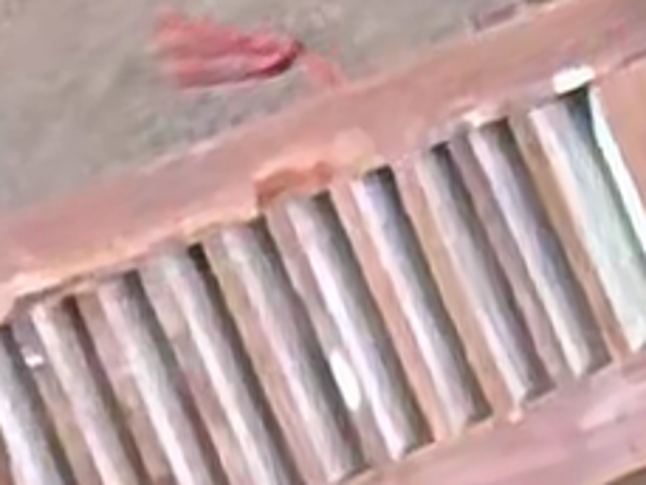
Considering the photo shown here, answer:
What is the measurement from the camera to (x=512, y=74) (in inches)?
50.19

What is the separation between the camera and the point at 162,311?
4.058 feet

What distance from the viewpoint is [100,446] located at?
1.221 meters

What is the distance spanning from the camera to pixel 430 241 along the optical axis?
1269 millimetres

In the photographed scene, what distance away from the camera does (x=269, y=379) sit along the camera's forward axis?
124.9cm

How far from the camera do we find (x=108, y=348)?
1.233 metres

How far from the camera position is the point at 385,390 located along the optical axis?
1267mm

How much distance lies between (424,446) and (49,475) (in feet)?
0.725

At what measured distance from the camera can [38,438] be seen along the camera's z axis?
1.207m

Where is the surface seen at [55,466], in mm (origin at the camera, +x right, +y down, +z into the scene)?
(-150, 126, 1208)

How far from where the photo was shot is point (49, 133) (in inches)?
55.36

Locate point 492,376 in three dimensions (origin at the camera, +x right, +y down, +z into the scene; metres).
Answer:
(0.101, 0.080, 1.273)

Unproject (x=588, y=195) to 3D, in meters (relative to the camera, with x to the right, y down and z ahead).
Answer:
(0.160, -0.028, 1.286)
